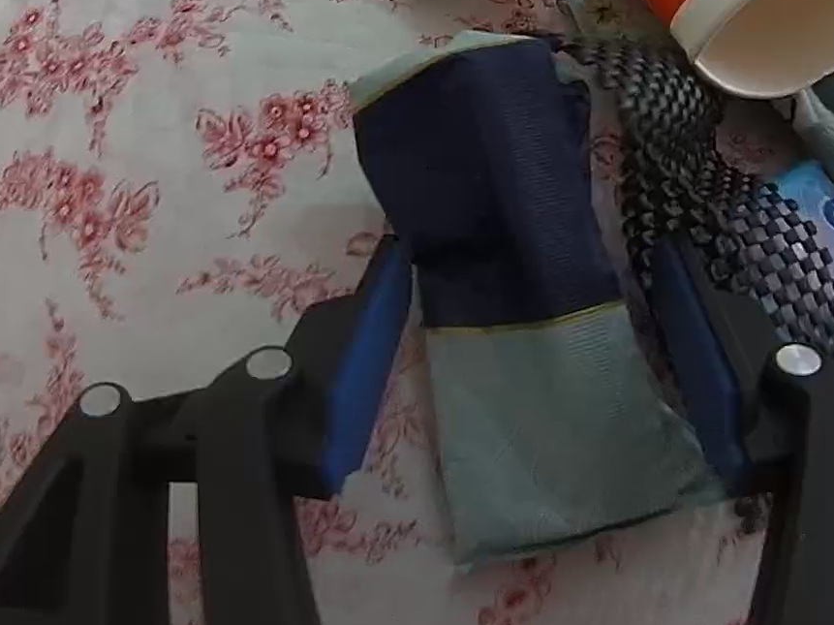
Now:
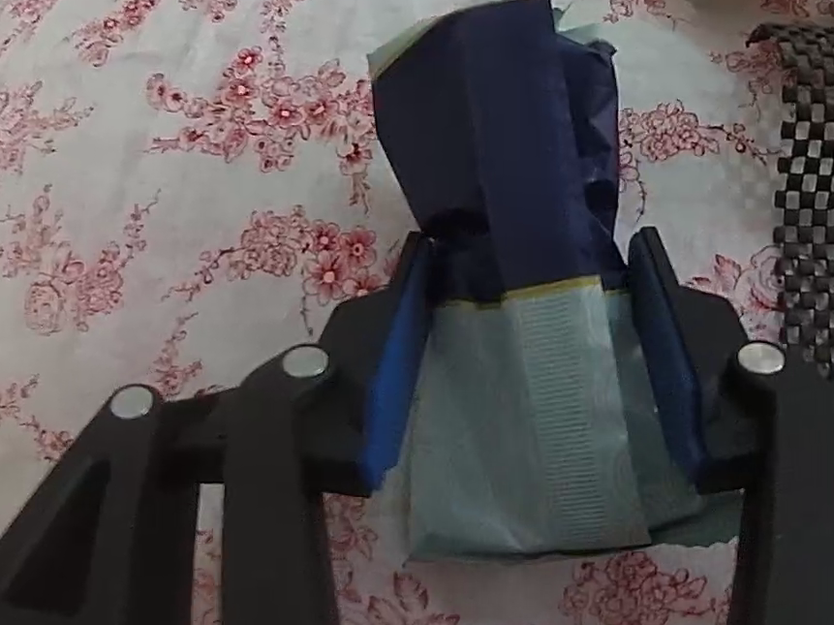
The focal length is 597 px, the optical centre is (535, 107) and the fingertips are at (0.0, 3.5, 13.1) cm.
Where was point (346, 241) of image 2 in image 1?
[81, 180]
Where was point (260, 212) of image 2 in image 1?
[20, 152]
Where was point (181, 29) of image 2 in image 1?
out of view
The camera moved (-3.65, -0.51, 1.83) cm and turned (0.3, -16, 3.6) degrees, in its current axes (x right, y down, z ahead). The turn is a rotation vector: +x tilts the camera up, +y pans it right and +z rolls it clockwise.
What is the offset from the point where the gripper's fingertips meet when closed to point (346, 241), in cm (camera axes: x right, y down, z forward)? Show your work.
In image 1: (81, 180)
Lens distortion: too large to triangulate
Estimated depth ~ 13.6 cm
Right of the camera ~ -4.5 cm
Down from the camera ~ 3.2 cm
From the fingertips = (right, down, depth) - fingertips = (-4.5, 3.2, 13.6) - (0.0, 3.5, 13.1) = (-4.5, -0.3, 0.5) cm
If I closed now, would that point be between the fingertips? maybe
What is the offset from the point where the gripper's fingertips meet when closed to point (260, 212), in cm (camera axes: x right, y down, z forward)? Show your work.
In image 1: (20, 152)
Lens distortion: too large to triangulate
Estimated depth ~ 14.0 cm
Right of the camera ~ -7.1 cm
Down from the camera ~ 2.7 cm
From the fingertips = (right, down, depth) - fingertips = (-7.1, 2.7, 14.0) - (0.0, 3.5, 13.1) = (-7.1, -0.8, 0.9) cm
If I closed now, would that point be between the fingertips? no
